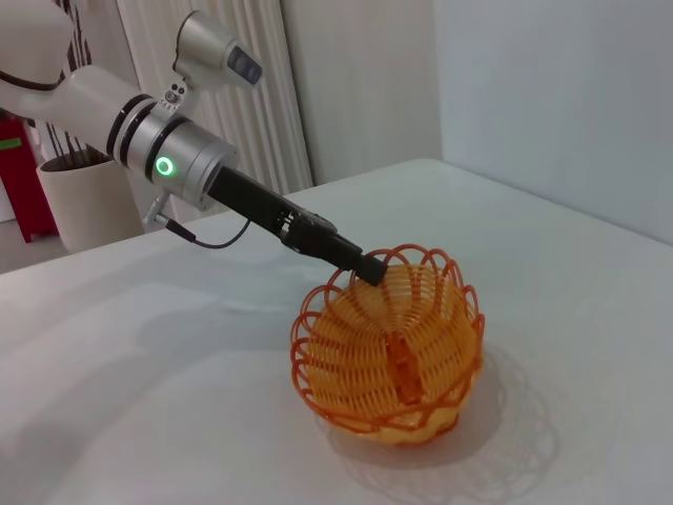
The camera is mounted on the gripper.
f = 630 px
Prompt: Does the spot at 563,453 lie beyond 76 cm of the camera? (yes/no)
Response: no

Prompt: Of the spot at 24,184 and the spot at 185,137, which sits deeper in the scene?
Response: the spot at 24,184

Prompt: Checking: how far is the spot at 16,377 from my camera right now?
Response: about 52.3 cm

Prompt: Seen from the camera, which is farther off, the spot at 123,358 or the spot at 284,478?
Response: the spot at 123,358

Prompt: The spot at 655,421 — depth?
Response: about 36.9 cm

